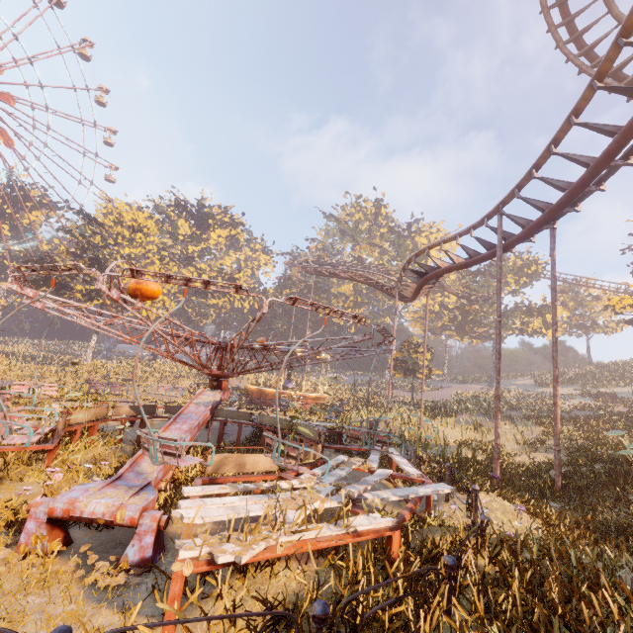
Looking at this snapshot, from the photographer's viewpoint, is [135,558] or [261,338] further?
[261,338]

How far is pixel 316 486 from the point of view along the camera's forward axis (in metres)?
5.78

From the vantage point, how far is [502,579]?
13.9 ft

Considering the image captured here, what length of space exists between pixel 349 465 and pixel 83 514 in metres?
5.32

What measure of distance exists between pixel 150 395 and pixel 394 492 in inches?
883

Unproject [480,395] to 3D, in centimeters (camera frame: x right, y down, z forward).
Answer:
(1915, 920, 3703)

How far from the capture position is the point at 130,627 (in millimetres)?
2383

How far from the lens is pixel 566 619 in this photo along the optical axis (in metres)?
3.32

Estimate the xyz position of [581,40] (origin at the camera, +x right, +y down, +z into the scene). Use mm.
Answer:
(12487, -13047, 14938)

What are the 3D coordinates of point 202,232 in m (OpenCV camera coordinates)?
(-19.66, -14.38, 54.47)

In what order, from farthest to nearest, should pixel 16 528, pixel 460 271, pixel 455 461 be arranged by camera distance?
1. pixel 460 271
2. pixel 455 461
3. pixel 16 528

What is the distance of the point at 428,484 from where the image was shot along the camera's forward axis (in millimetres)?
7203

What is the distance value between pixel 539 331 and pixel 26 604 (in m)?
53.5

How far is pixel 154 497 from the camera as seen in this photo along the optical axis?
470cm

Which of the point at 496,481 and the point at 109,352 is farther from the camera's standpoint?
the point at 109,352

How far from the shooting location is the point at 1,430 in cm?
463

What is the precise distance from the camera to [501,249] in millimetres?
11359

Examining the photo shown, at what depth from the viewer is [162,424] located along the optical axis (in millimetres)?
14305

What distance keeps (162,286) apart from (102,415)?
34.0m

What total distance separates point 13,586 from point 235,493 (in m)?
3.35

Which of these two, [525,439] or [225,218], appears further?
[225,218]

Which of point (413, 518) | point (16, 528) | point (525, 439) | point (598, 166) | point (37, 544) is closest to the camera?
point (37, 544)

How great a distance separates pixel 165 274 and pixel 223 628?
436 centimetres
